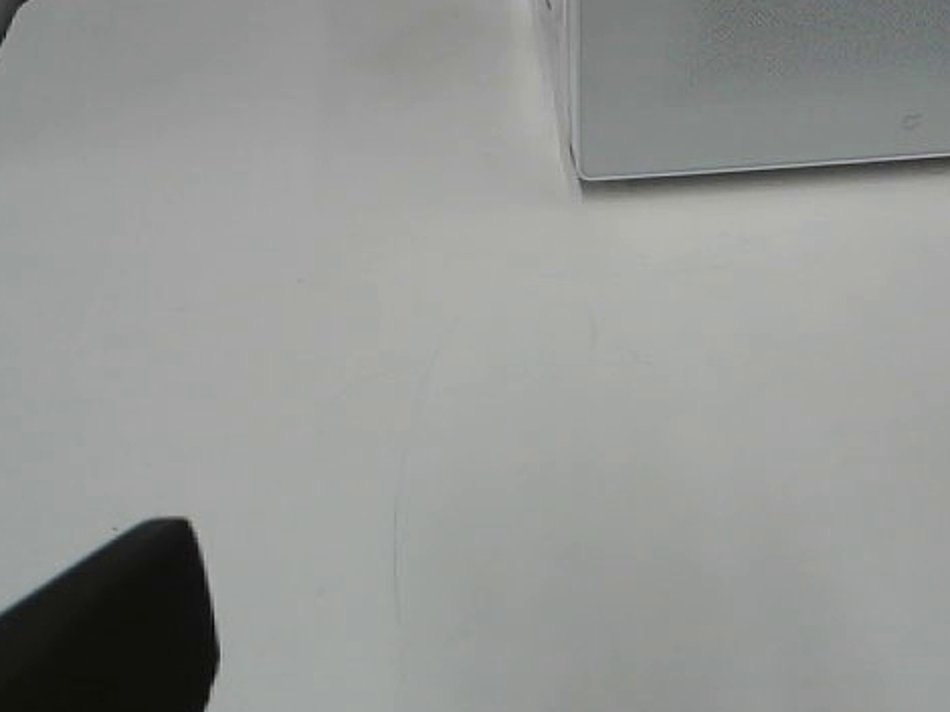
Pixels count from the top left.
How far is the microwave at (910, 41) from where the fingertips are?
roughly 44.9 cm

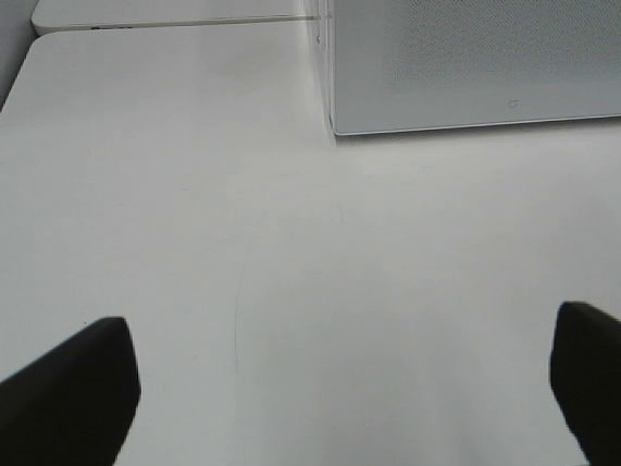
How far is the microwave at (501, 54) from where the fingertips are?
roughly 44.2 cm

